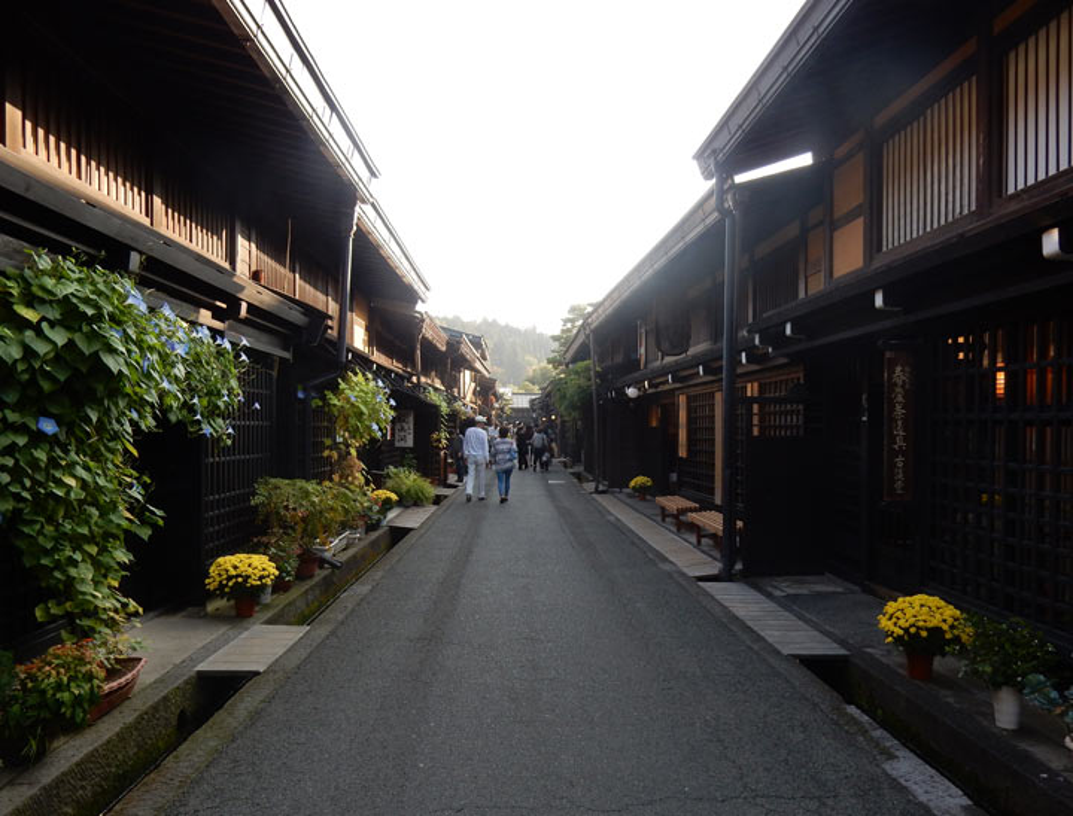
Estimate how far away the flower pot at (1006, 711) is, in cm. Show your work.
Edges: (1006, 686), (1006, 731)
Physical size ≈ 27.5 cm
Size in pixels = 731 - 686 = 45 px
Focal length ≈ 660 px
Depth = focal length × physical size / size in pixels = 660 × 27.5 / 45 = 403.3 cm
